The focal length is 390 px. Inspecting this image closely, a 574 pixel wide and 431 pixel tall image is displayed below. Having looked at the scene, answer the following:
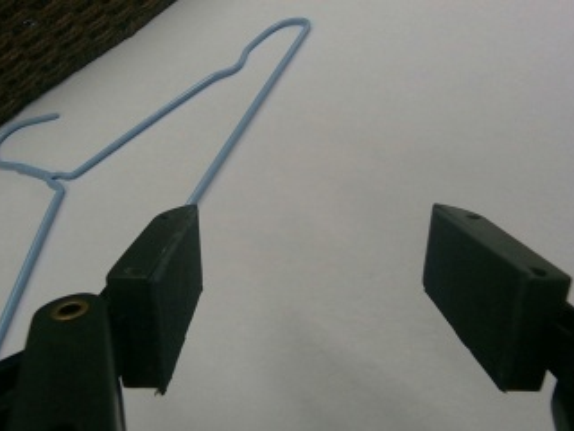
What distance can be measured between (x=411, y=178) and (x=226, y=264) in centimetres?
11.0

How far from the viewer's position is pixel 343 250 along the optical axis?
199 millimetres

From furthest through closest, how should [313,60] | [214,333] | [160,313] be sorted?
1. [313,60]
2. [214,333]
3. [160,313]

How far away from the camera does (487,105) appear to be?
0.232 metres

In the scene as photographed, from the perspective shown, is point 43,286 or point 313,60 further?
point 313,60

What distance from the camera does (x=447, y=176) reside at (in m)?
0.211

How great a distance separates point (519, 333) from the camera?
0.235 feet

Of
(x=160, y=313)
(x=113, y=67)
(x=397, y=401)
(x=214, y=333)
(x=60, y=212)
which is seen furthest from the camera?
(x=113, y=67)

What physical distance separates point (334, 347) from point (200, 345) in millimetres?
64

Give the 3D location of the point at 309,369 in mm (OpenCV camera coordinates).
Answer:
(10, 68, 172)

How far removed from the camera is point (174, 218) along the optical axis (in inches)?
3.61

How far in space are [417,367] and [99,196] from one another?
0.695 feet

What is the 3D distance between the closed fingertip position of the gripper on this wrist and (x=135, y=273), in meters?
0.055

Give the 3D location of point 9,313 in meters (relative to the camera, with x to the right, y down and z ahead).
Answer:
(-0.157, 0.055, 0.215)

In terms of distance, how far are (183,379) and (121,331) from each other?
0.124 m

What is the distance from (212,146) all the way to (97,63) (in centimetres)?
16.7

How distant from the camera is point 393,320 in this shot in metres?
0.176

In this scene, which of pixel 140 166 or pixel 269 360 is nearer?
pixel 269 360

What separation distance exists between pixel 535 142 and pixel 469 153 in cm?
3.4

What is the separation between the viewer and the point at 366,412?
0.158 m

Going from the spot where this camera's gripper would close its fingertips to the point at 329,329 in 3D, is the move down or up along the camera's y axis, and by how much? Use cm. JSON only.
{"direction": "down", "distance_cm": 4.6}

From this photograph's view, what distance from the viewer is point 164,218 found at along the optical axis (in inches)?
3.65

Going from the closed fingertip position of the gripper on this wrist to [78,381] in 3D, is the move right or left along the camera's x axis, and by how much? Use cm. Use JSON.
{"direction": "left", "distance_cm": 3.4}

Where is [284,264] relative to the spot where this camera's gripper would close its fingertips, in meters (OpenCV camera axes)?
(-0.007, 0.019, 0.088)

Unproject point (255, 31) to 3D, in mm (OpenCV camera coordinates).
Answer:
(-26, -151, 318)

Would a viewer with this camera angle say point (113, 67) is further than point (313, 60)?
Yes

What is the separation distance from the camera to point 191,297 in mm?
89
